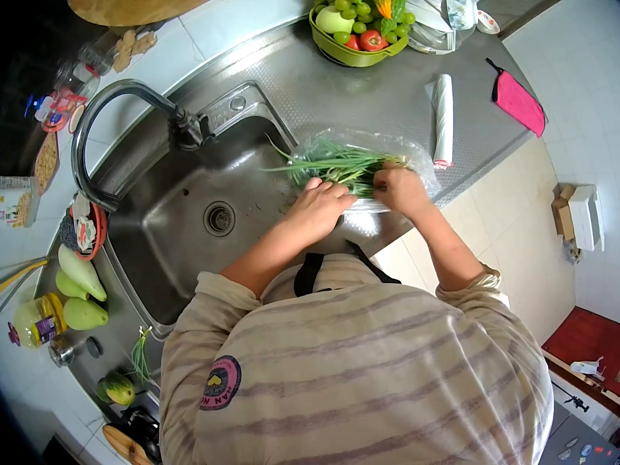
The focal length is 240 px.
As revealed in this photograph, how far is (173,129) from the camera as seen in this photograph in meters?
0.41

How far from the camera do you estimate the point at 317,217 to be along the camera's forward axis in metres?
0.35

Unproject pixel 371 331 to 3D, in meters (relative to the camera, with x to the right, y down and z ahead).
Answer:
(0.057, 0.094, 0.207)

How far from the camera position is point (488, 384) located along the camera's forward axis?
130 millimetres

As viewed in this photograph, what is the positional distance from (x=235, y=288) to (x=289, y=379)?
0.15 meters

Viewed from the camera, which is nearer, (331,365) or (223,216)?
(331,365)

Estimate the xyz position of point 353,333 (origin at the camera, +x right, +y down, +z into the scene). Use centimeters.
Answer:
(3.9, 9.5, 20.9)

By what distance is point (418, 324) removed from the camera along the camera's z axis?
0.670ft

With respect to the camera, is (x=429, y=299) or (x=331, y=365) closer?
(x=331, y=365)

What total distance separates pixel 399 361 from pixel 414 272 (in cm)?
103.5

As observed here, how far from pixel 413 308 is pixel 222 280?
0.772 ft

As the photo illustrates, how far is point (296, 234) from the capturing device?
0.34 m

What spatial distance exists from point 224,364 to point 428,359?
0.19m

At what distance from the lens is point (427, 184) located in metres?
0.43

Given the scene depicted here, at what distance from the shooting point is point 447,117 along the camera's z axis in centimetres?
45.6

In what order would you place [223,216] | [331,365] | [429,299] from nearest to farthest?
[331,365] < [429,299] < [223,216]

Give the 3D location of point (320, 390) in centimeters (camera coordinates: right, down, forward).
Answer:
(0.6, 13.1, 16.7)

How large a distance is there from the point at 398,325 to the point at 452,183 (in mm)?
445

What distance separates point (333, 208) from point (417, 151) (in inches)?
7.51

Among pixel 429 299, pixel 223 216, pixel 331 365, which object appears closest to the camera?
pixel 331 365

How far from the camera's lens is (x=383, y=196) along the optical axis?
42.4 centimetres

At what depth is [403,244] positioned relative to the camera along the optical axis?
1.31 m
